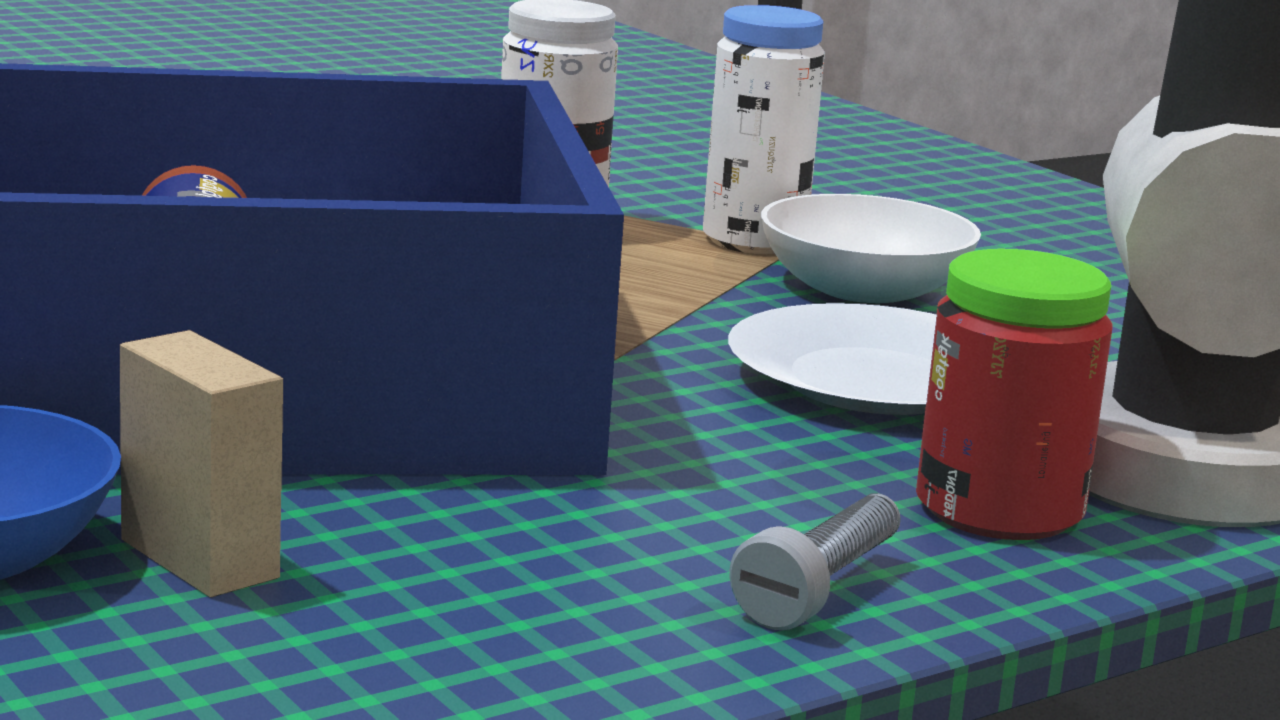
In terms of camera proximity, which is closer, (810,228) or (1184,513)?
(1184,513)

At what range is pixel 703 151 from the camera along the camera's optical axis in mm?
1585

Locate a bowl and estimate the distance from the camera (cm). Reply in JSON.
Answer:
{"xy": [868, 234], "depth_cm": 134.1}

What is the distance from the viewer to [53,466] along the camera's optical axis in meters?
0.913

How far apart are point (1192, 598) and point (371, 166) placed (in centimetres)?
49.6

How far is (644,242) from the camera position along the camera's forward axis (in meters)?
1.355

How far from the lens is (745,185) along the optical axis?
133.0 centimetres

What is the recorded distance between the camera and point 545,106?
3.760 ft

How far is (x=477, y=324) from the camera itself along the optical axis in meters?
0.969

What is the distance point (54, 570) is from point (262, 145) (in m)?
0.361

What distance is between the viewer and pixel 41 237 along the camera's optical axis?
3.036ft

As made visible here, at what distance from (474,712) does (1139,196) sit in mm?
376

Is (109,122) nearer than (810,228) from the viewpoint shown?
Yes

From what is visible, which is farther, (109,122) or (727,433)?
(109,122)

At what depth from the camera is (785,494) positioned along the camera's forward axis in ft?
3.273

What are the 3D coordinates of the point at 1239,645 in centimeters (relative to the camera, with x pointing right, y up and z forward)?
(65.6, -31.2, 246.6)

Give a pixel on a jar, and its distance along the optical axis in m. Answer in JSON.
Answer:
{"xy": [761, 120], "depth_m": 1.316}

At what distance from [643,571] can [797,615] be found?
80 millimetres

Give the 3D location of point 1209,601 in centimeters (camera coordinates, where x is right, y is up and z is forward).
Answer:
(23.5, -10.0, 93.2)
